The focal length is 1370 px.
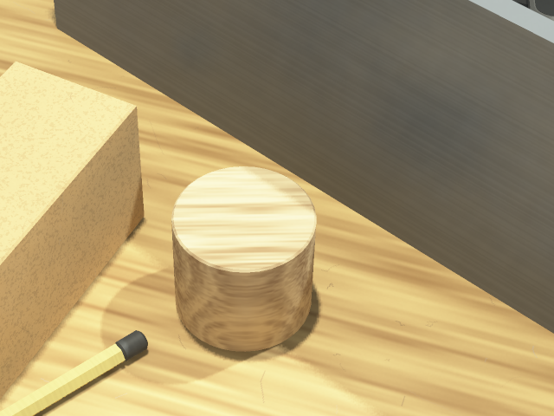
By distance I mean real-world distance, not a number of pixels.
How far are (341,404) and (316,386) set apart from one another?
0.037 ft

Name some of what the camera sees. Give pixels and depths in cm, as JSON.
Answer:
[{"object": "cylinder", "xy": [243, 257], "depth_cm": 45.2}]

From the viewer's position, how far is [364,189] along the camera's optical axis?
51.6 cm

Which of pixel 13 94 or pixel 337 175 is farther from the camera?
pixel 337 175

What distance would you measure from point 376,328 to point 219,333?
0.057 meters

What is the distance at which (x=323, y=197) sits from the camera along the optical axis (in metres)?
0.532

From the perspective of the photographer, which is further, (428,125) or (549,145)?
(428,125)

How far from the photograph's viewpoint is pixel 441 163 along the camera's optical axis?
478 mm

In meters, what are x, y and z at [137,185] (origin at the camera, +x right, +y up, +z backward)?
(-0.051, 0.008, -0.506)

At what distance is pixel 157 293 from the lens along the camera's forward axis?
19.58 inches

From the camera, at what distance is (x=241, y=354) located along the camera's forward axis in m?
0.479

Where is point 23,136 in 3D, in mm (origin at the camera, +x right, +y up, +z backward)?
(-86, 24, -468)

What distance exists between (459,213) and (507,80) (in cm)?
6.8

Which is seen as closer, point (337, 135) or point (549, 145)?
point (549, 145)

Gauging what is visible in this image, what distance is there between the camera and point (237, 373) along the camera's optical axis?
0.474 meters

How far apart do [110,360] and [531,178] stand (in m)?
0.154

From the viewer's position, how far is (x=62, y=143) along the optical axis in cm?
46.6

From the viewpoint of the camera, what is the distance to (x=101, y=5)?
0.565 metres
